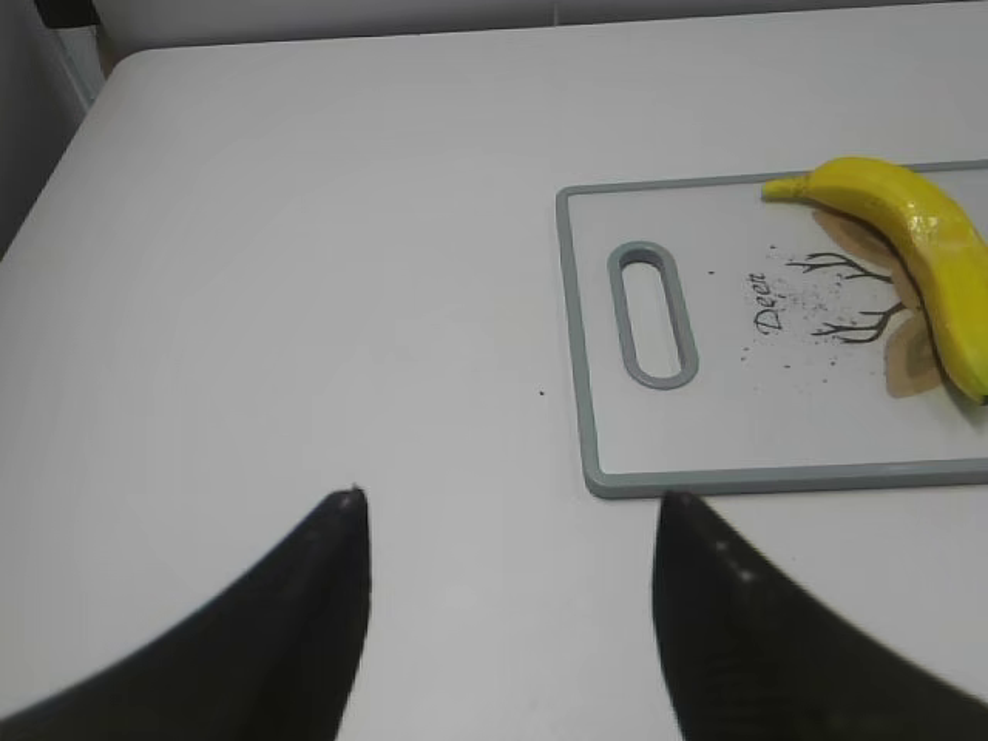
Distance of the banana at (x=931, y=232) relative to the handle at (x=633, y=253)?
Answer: 16.1 centimetres
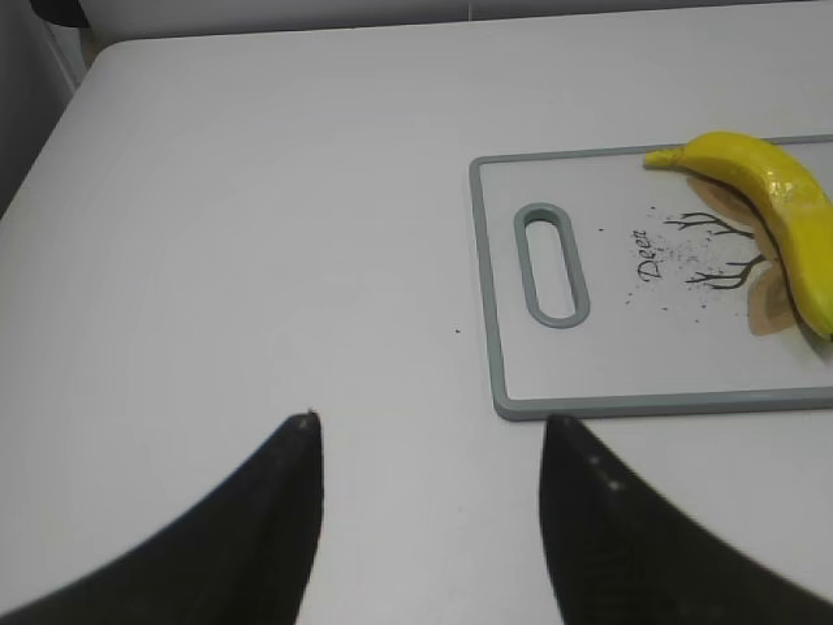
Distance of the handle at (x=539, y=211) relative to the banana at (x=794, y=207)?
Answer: 16.1 centimetres
